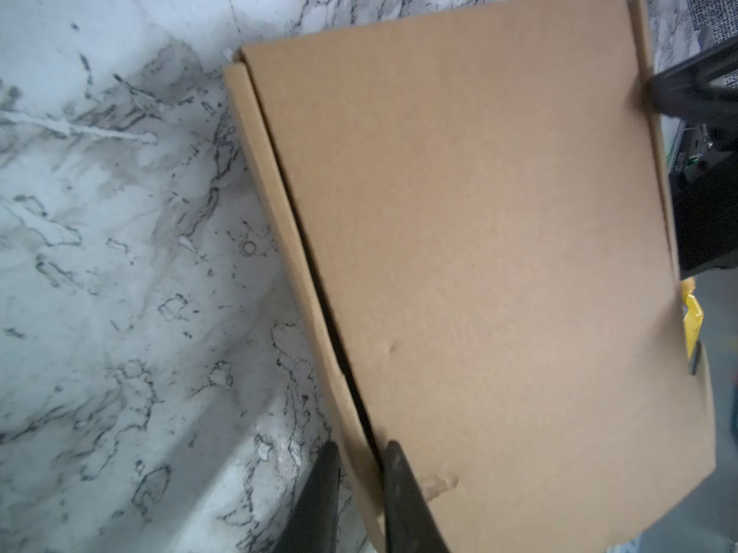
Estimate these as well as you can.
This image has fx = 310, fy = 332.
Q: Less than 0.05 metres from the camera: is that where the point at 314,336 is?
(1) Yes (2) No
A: (2) No
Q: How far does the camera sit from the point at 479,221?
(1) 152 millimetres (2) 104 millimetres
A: (2) 104 millimetres
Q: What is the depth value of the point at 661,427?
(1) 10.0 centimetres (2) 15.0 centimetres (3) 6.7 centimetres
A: (2) 15.0 centimetres
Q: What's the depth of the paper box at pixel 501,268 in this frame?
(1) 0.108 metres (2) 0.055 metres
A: (1) 0.108 metres
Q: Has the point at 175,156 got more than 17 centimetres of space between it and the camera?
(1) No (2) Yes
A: (1) No
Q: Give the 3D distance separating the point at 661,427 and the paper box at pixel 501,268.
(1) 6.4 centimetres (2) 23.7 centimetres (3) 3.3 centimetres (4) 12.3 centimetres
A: (4) 12.3 centimetres
